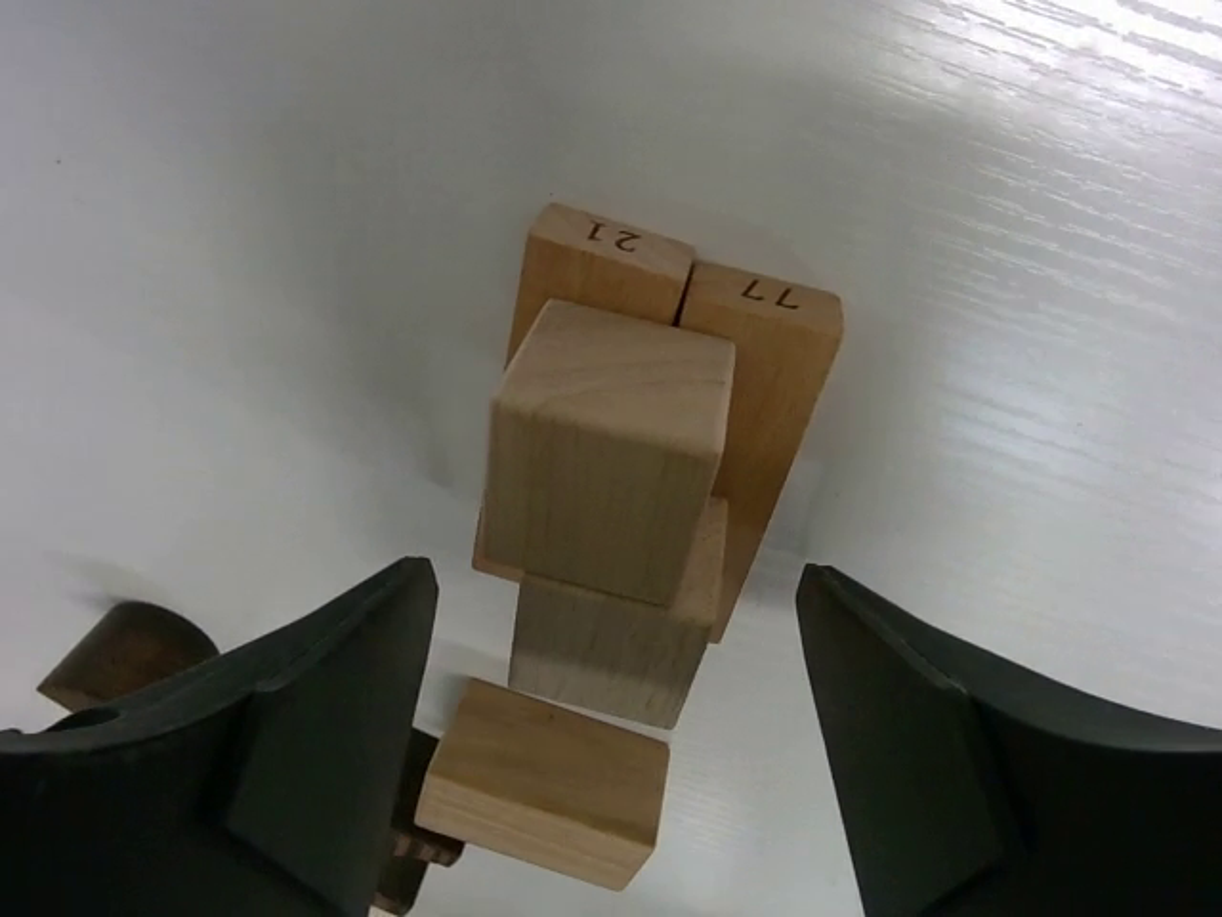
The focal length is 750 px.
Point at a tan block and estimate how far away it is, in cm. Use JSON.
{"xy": [531, 782], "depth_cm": 18.4}
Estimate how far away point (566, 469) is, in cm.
9.8
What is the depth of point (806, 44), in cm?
10.0
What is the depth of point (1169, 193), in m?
0.103
